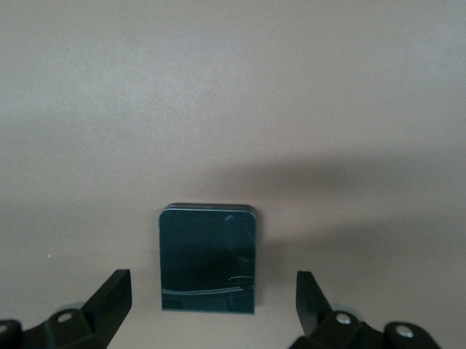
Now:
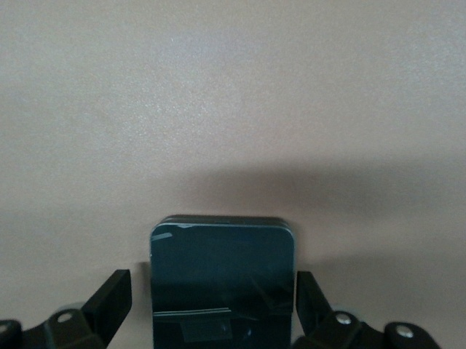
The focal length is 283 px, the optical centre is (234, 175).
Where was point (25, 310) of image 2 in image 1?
[69, 271]
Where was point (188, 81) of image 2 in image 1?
[182, 110]
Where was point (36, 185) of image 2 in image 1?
[75, 182]
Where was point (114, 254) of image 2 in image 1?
[132, 231]
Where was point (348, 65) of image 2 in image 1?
[294, 99]
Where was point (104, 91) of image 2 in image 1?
[123, 116]
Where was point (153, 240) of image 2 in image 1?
[160, 221]
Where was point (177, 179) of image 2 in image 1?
[175, 179]
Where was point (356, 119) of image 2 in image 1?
[300, 137]
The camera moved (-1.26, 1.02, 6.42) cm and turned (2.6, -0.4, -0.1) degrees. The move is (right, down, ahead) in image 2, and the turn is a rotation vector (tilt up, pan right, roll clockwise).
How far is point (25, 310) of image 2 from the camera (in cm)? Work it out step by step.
Same point in image 1: (69, 271)
Lens distortion: small
With the camera's turn undone = (69, 271) rotated by (-2.6, 0.4, 0.1) degrees = (69, 285)
Shift in x = 69 - 25 = 44 px
Pixels from centre = 69 - 234 = -165 px
Depth = (focal length * move right - pixels from centre * move ahead) / shift = (283 * (-1.26) - (-165) * 6.42) / 44 = (-356.58 - (-1059.3)) / 44 = 702.72 / 44 = 16.0 cm
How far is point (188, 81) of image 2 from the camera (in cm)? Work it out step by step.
Same point in image 1: (182, 110)
Lens distortion: small
With the camera's turn undone = (182, 110) rotated by (-2.6, 0.4, 0.1) degrees = (185, 123)
Shift in y = 123 - 81 = 42 px
Pixels from centre = 123 - 175 = -52 px
Depth = (focal length * move down - pixels from centre * move ahead) / shift = (283 * 1.02 - (-52) * 6.42) / 42 = (288.66 - (-333.84)) / 42 = 622.5 / 42 = 14.8 cm
